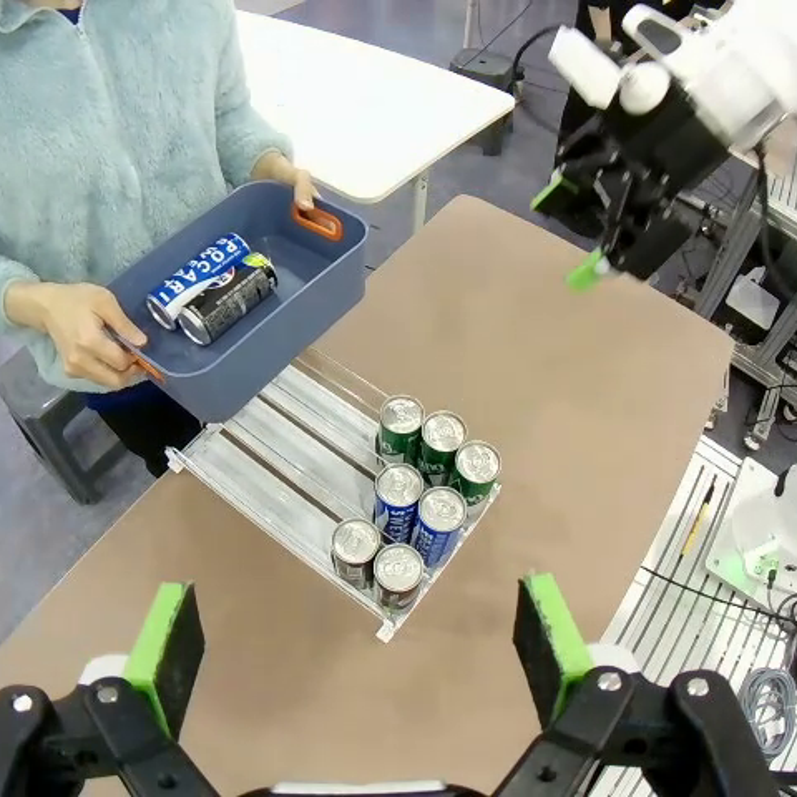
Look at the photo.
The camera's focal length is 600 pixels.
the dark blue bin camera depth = 564 mm.
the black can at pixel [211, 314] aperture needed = 53 mm.
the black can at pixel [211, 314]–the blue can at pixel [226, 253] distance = 93 mm.
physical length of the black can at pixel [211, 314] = 124 mm.
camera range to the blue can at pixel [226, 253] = 682 mm.
